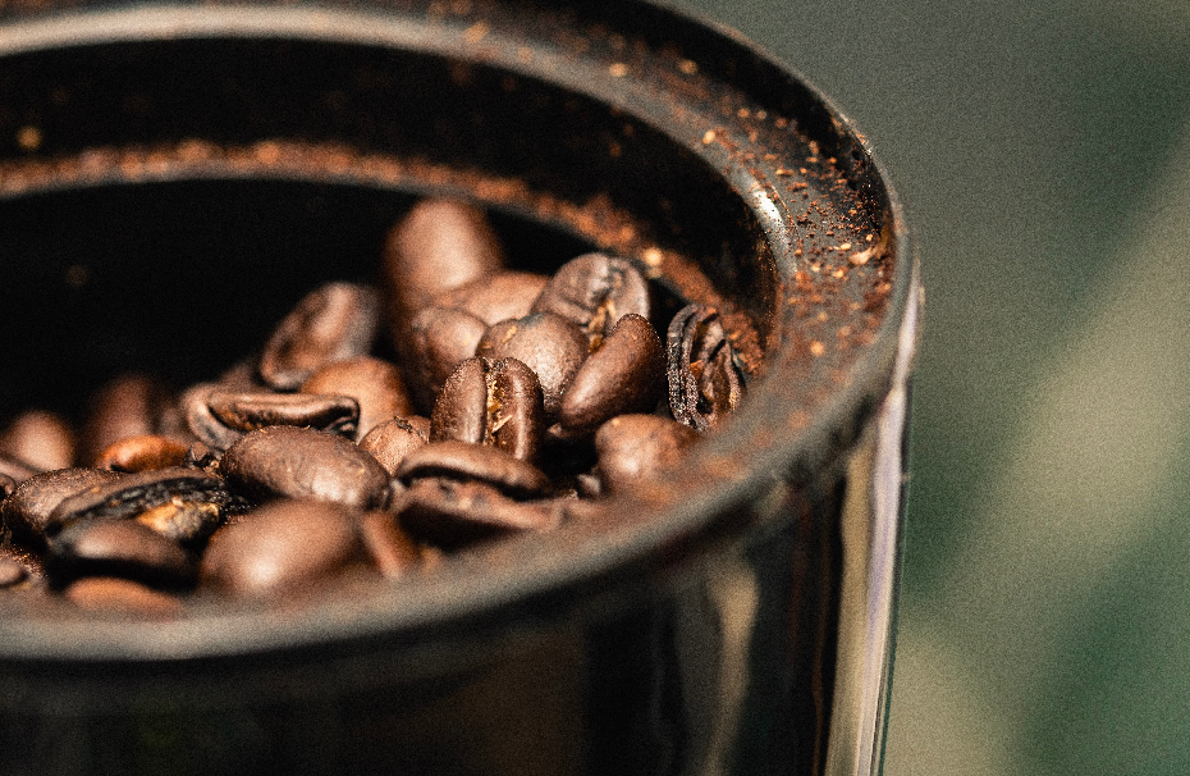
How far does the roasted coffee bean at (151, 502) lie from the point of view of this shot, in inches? 4.1
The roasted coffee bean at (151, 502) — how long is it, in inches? 0.5
